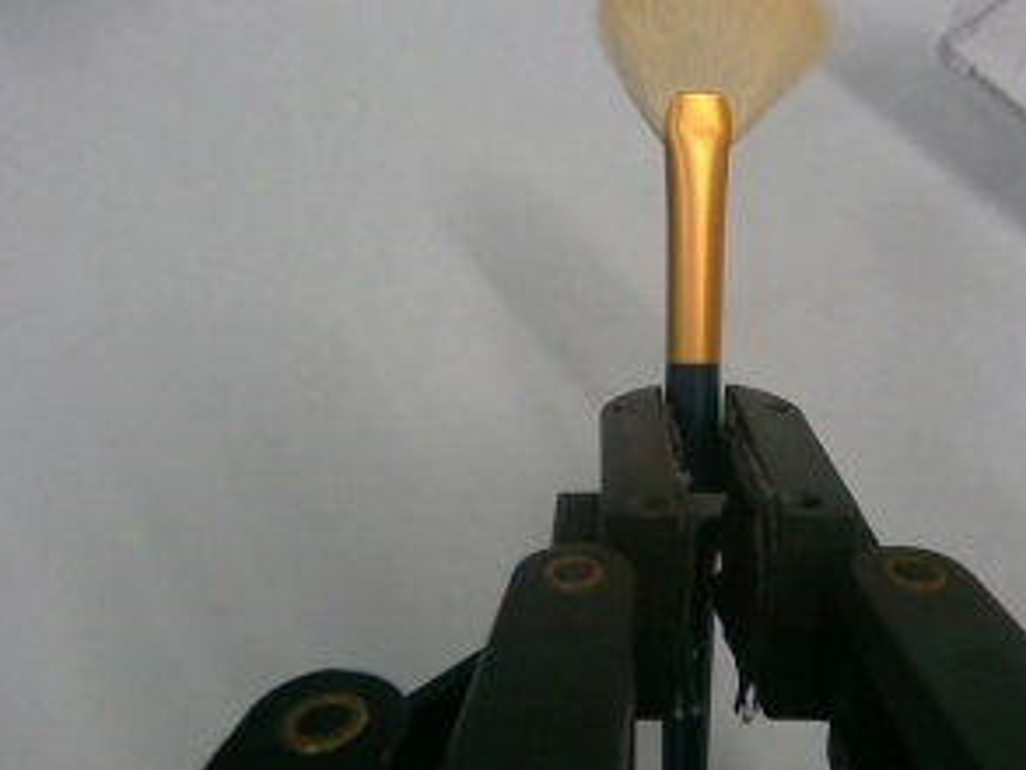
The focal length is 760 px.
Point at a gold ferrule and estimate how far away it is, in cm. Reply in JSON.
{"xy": [698, 120], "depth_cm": 8.8}
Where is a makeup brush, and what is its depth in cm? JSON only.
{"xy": [712, 57], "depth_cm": 8.9}
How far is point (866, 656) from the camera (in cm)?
6.5
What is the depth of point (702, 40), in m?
0.089
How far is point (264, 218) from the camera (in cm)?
19.8
